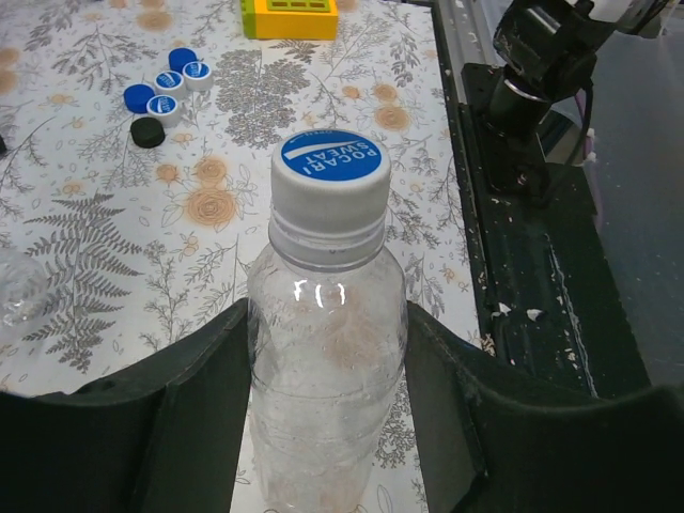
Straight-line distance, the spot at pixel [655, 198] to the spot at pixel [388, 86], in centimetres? 31.9 cm
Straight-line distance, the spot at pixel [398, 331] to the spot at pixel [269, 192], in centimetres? 28.4 cm
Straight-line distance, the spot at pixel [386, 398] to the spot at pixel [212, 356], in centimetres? 6.5 cm
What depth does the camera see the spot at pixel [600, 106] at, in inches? 20.5 in
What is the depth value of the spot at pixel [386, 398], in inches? 5.4 in
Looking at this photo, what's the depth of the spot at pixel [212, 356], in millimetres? 96 mm
